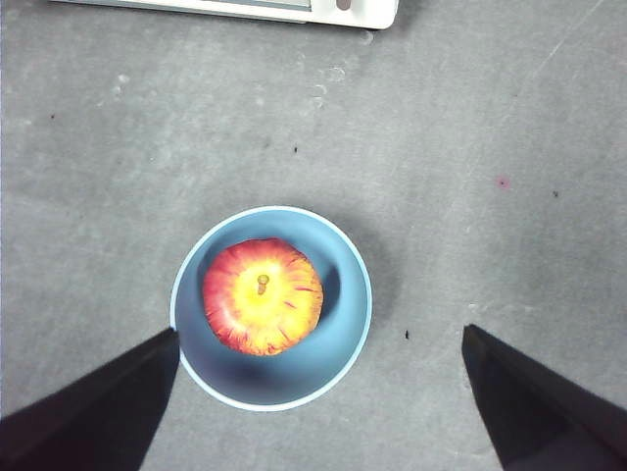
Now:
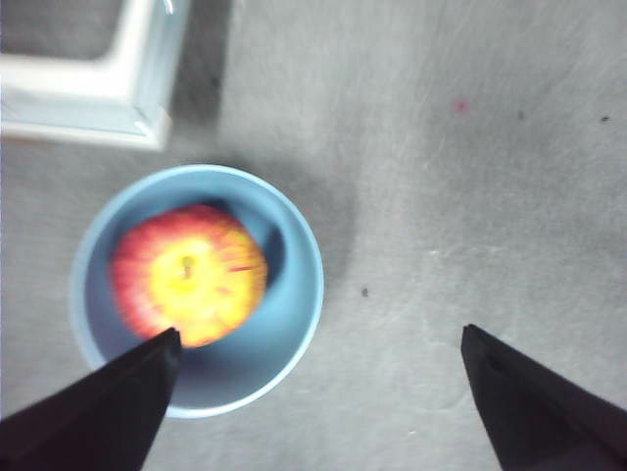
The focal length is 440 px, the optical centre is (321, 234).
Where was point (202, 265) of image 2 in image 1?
[274, 282]
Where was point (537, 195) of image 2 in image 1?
[570, 264]
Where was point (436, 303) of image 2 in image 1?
hidden
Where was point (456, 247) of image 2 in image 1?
[493, 303]
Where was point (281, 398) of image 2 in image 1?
[323, 424]
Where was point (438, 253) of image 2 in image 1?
[476, 307]
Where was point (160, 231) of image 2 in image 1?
[244, 252]
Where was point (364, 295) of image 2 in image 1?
[406, 337]
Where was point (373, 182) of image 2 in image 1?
[421, 238]
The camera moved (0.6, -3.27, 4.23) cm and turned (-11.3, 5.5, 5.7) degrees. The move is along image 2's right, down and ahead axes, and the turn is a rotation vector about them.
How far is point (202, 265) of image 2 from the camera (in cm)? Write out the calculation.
In image 1: (274, 282)
Lens distortion: small
Without the rotation = (274, 282) rotated by (11.3, -5.5, -5.7) degrees = (232, 202)
Disparity in y = 202 - 265 = -63 px
Pixels from centre = 202 - 234 = -32 px
Depth = (focal length * move down - pixels from centre * move ahead) / disparity = (440 * (-3.27) - (-32) * 4.23) / (-63) = (-1438.8 - (-135.36)) / (-63) = -1303.44 / (-63) = 20.7 cm
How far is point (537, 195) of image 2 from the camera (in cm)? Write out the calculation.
In image 1: (570, 264)
Lens distortion: small
Without the rotation = (570, 264) rotated by (11.3, -5.5, -5.7) degrees = (517, 156)
Disparity in y = 156 - 195 = -39 px
Pixels from centre = 156 - 234 = -78 px
Depth = (focal length * move down - pixels from centre * move ahead) / disparity = (440 * (-3.27) - (-78) * 4.23) / (-39) = (-1438.8 - (-329.94)) / (-39) = -1108.86 / (-39) = 28.4 cm
